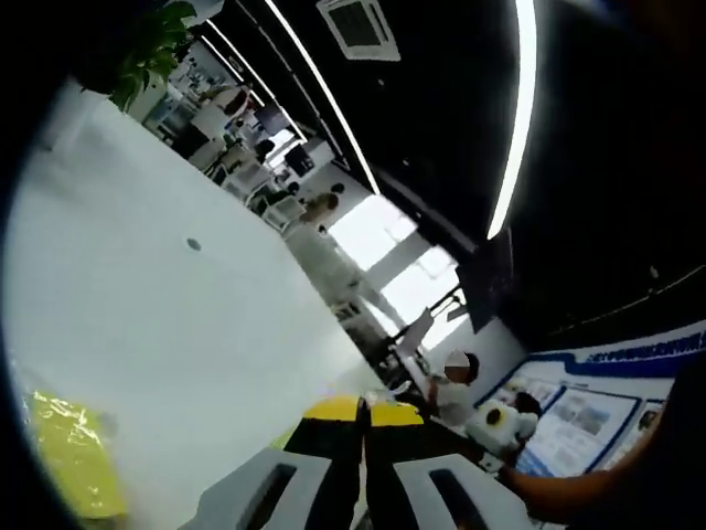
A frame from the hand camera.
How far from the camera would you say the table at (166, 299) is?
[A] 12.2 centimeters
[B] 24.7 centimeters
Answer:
B
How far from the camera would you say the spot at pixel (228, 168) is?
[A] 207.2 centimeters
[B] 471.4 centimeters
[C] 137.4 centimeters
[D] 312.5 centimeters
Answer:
A
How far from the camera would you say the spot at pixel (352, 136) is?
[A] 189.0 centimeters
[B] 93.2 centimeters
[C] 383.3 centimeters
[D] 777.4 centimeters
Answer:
C
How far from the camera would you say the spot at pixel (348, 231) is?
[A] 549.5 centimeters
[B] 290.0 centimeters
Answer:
A
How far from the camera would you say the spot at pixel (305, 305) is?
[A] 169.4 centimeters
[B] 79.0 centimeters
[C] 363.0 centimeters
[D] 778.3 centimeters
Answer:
B
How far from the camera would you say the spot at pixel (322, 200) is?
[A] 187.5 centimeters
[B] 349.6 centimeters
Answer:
B
